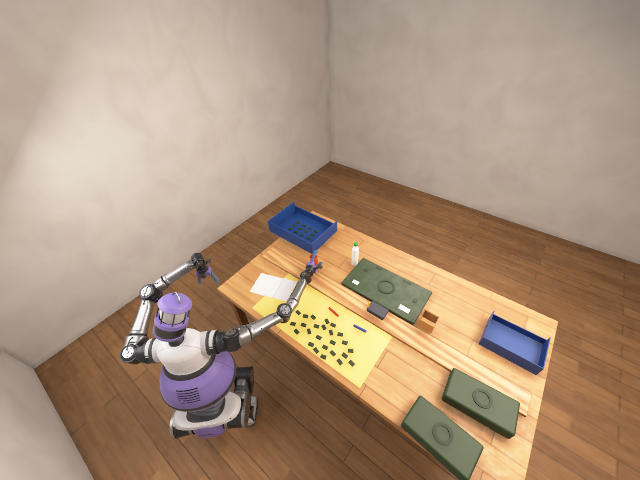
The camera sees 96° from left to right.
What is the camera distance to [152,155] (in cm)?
253.5

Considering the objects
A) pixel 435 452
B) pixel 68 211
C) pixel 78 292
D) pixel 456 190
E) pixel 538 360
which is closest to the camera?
pixel 435 452

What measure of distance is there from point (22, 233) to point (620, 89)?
476.8cm

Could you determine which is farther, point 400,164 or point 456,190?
point 400,164

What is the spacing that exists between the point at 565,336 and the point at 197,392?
9.568ft

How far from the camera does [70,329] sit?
2.572 m

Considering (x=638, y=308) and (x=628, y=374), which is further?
(x=638, y=308)

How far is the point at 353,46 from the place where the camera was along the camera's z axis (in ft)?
11.597

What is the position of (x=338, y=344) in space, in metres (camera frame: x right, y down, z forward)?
(0.111, 0.626, 1.728)

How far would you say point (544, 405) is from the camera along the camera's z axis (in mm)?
2107

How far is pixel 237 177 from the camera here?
339.5cm

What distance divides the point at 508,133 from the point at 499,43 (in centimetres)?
85.7

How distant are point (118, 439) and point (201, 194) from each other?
2.182 meters

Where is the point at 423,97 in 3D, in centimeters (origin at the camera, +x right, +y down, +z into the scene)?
(121.0, -166.6, 337.4)

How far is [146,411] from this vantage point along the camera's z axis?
218.7cm

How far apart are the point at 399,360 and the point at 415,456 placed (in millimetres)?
822

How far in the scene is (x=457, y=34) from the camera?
284.6 centimetres

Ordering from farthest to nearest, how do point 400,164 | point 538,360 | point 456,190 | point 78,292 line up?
1. point 400,164
2. point 456,190
3. point 78,292
4. point 538,360

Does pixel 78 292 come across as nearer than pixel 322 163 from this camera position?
Yes

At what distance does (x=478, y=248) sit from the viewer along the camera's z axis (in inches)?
128.43

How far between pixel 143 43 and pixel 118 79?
333mm

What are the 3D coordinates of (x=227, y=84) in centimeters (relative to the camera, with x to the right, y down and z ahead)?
(-90.7, -152.4, 282.8)

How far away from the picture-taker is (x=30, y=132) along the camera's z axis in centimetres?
187.4
